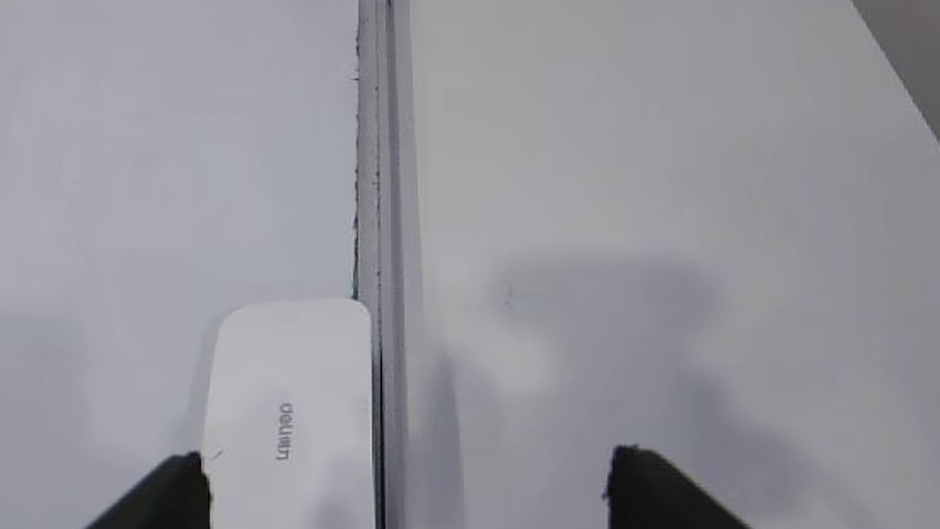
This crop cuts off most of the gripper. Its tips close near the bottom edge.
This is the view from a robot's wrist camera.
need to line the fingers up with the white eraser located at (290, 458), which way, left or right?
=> My answer: left.
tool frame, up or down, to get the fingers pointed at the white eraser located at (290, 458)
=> It's down.
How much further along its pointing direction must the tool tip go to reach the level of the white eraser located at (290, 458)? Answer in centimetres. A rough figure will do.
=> About 15 centimetres along the axis.
